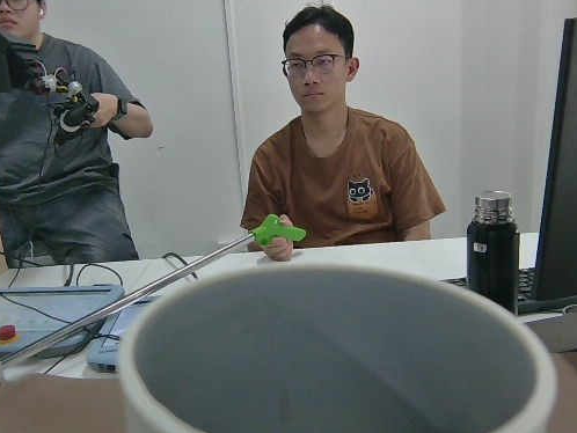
The scene depth at pixel 484,398 is 0.13 m.
In the comparison between pixel 561,2 and pixel 14,107, the closer to the camera is pixel 14,107.
Pixel 242,382 has a depth from the camera of 0.14 m.
In the real scene, pixel 242,382 and pixel 484,398 are separated by 0.06 m, point to point.
The segment joining pixel 97,68 and pixel 14,107 has a length of 0.27 m.
